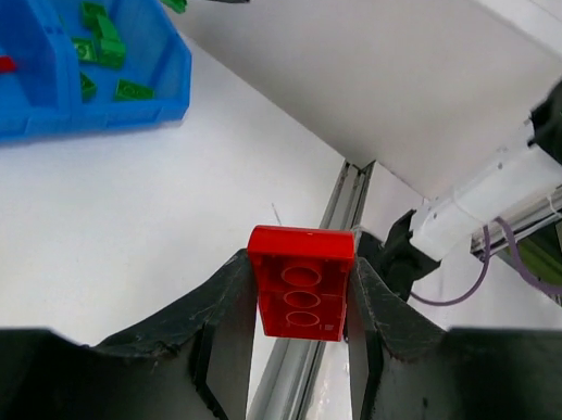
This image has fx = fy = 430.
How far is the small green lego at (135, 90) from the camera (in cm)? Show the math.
Actual span ≈ 4.7 cm
Opposite edges: (116, 90), (153, 90)
Span in pixels = 153 - 116 = 37 px
Distance = focal length * actual span / span in pixels = 430 * 4.7 / 37 = 54.6 cm
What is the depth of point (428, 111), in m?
0.757
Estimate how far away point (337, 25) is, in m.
0.699
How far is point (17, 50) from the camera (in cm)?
48.8
